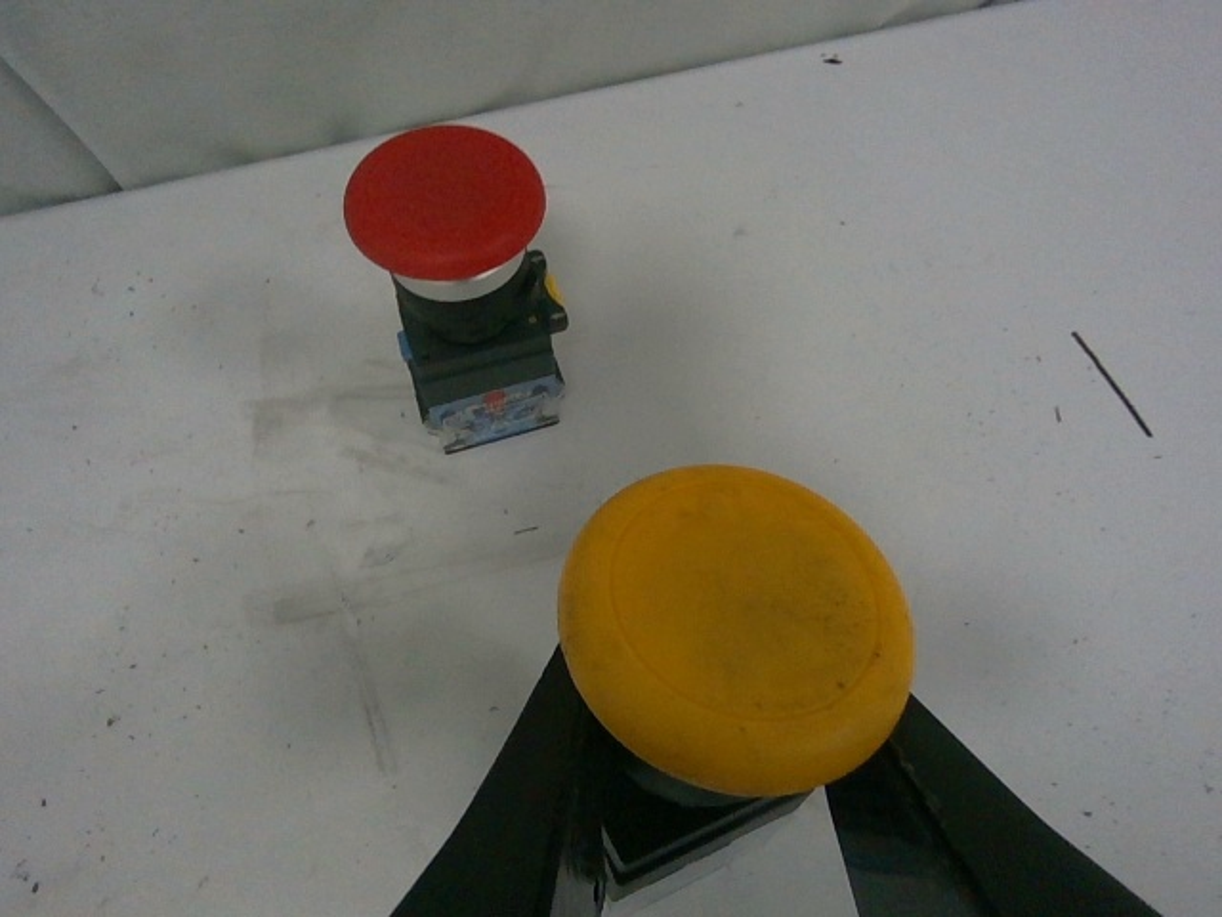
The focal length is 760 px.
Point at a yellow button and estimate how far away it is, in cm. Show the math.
Pixel: (736, 631)
Edges: (560, 631), (909, 631)
Span in pixels = 909 - 560 = 349 px
Real span ≈ 3.5 cm
Depth = focal length × real span / span in pixels = 760 × 3.5 / 349 = 7.6 cm
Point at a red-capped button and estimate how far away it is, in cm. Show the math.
Pixel: (443, 201)
Edges: (344, 202), (545, 202)
Span in pixels = 545 - 344 = 201 px
Real span ≈ 3.7 cm
Depth = focal length × real span / span in pixels = 760 × 3.7 / 201 = 14.0 cm
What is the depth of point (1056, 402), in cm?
21.5
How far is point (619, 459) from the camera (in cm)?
20.2
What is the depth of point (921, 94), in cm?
27.1
